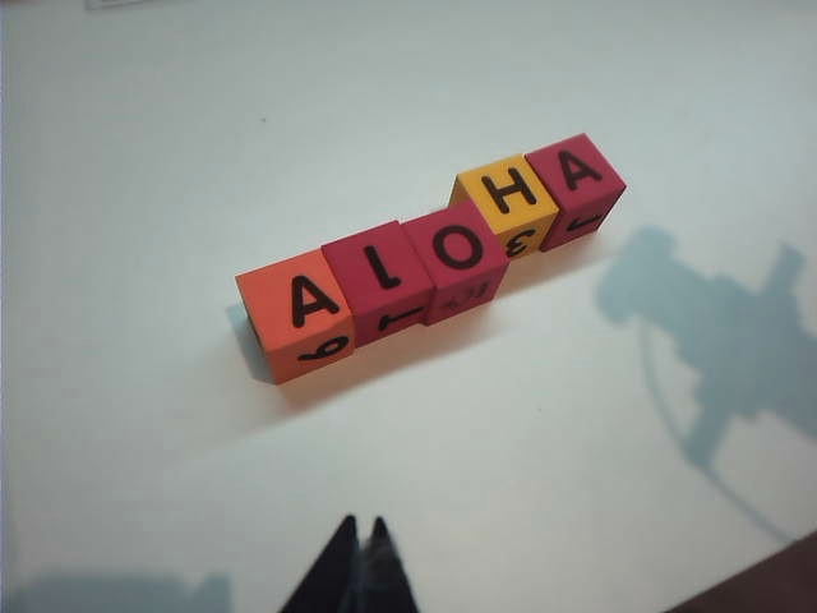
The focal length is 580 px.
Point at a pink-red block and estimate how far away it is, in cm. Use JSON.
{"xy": [455, 243], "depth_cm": 35.3}
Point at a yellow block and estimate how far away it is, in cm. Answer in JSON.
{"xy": [506, 190], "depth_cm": 37.7}
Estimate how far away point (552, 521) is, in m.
0.33
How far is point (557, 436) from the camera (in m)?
0.35
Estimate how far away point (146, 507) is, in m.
0.31
